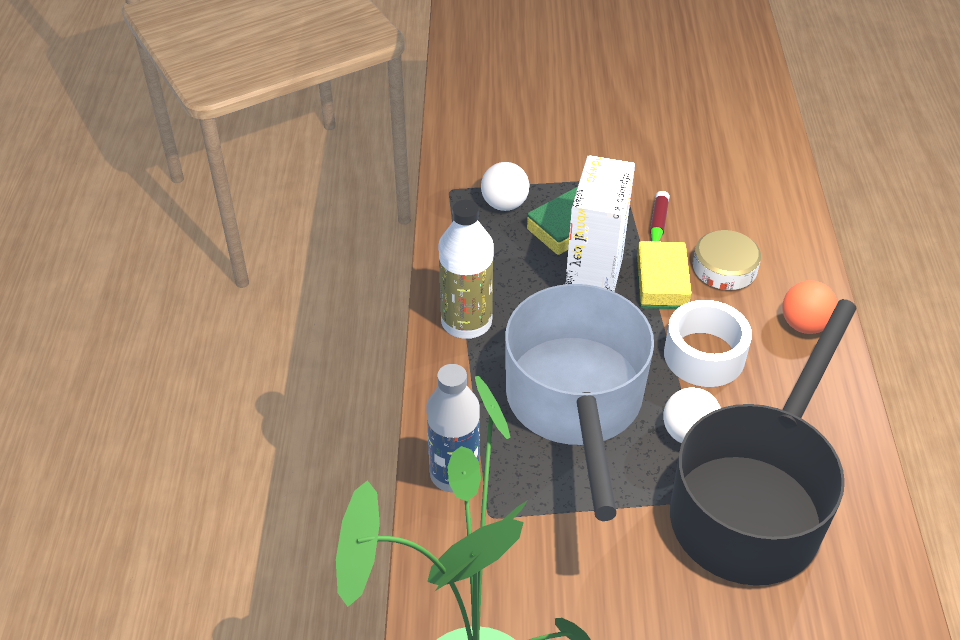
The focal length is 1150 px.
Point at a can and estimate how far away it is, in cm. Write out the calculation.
Position in the image: (726, 260)
Endpoints: (694, 254), (758, 265)
Size in pixels = √((758 − 694)² + (265 − 254)²) = 65 px
Real size ≈ 8.3 cm
Depth = focal length × real size / size in pixels = 1150 × 8.3 / 65 = 146.8 cm
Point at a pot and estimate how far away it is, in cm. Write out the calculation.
Position in the image: (760, 480)
Endpoints: (686, 435), (830, 444)
Size in pixels = √((830 − 686)² + (444 − 435)²) = 144 px
Real size ≈ 15.0 cm
Depth = focal length × real size / size in pixels = 1150 × 15.0 / 144 = 119.8 cm
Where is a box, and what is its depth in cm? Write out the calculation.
Position in the image: (599, 222)
Endpoints: (590, 284), (607, 158)
Size in pixels = √((607 − 590)² + (284 − 158)²) = 127 px
Real size ≈ 15.7 cm
Depth = focal length × real size / size in pixels = 1150 × 15.7 / 127 = 142.2 cm
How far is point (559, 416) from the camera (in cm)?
129.1
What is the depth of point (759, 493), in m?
1.278
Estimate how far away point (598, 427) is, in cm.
121.7
